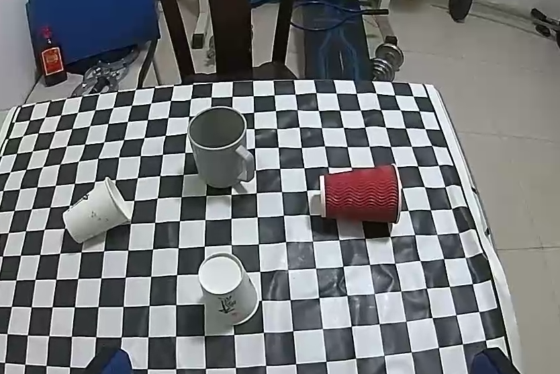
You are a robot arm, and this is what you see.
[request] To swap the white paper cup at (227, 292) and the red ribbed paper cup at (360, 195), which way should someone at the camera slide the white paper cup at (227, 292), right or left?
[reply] right
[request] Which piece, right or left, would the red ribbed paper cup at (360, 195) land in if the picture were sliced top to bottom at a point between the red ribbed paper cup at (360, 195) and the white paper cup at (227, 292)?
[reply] right
